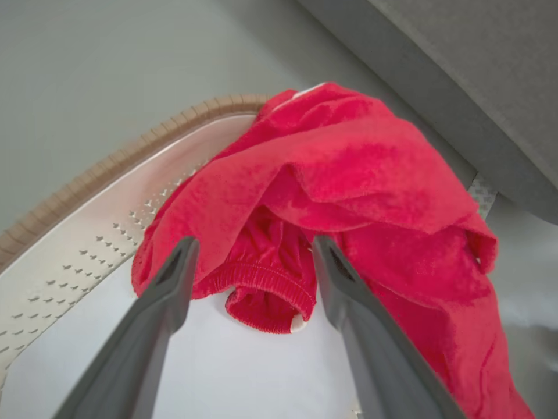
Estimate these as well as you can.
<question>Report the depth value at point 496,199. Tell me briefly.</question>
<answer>Maybe 420 mm.</answer>
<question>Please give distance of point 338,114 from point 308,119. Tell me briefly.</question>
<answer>About 17 mm apart.</answer>
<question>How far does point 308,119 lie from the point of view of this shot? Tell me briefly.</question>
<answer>Around 161 mm.</answer>
